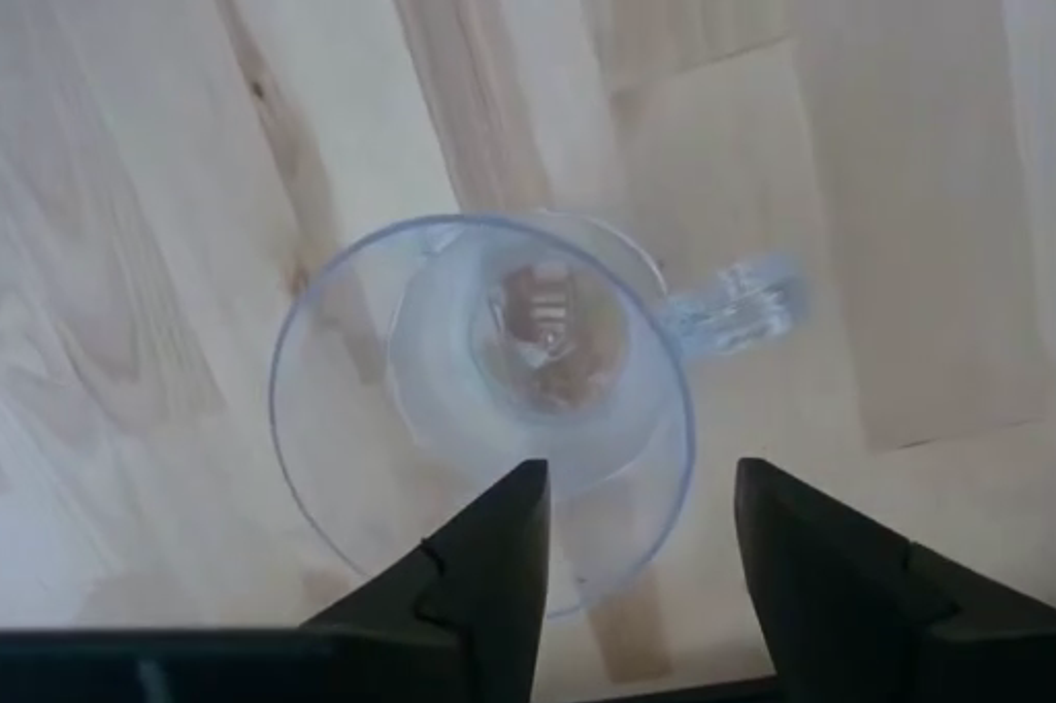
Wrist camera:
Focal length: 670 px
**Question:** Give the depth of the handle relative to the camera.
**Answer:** Depth: 0.185 m.

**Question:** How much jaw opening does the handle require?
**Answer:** I'd estimate 0.022 m.

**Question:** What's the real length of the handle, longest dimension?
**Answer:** 0.039 m, roughly.

